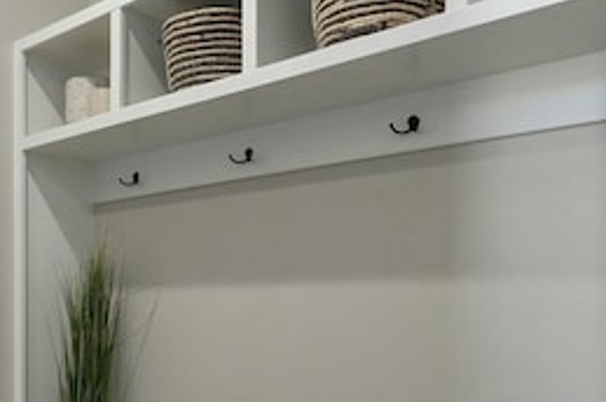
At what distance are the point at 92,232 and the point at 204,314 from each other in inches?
21.5

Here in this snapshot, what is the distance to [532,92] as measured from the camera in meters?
1.55

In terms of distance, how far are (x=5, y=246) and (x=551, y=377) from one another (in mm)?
1451

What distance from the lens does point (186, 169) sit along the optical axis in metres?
2.04

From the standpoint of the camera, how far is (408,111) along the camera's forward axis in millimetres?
1693

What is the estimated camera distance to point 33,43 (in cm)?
209

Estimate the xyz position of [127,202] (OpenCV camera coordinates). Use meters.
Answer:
(-0.53, 0.00, 2.22)

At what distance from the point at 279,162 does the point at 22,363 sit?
0.94 m

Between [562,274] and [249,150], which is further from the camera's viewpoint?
[249,150]

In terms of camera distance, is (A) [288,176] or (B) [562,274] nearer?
(B) [562,274]

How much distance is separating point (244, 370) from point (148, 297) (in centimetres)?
41

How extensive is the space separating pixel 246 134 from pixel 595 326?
3.02 ft

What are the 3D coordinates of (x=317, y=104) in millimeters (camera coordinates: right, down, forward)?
(21, -211, 1754)

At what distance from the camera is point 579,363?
4.77 ft

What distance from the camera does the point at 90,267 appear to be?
222 centimetres

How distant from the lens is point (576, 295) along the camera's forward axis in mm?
1472

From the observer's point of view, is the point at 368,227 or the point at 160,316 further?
the point at 160,316

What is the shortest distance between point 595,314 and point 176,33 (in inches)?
41.3

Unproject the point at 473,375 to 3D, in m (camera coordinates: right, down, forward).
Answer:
(0.34, 0.36, 1.56)

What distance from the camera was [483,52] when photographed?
148 centimetres

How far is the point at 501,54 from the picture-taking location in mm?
1494
